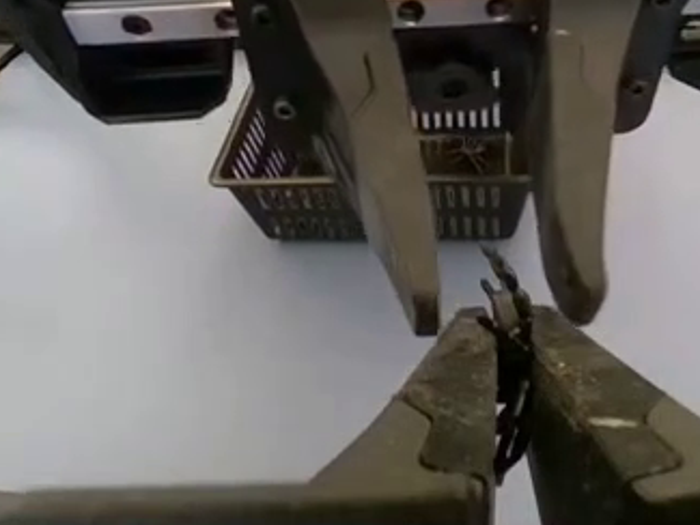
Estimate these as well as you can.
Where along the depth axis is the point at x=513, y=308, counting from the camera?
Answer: Its depth is about 10.3 centimeters.
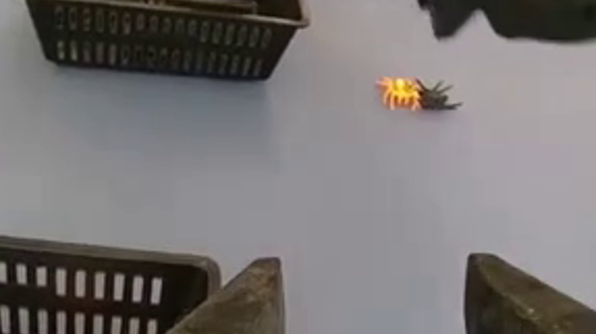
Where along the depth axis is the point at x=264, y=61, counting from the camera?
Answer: Its depth is about 39.7 centimeters.
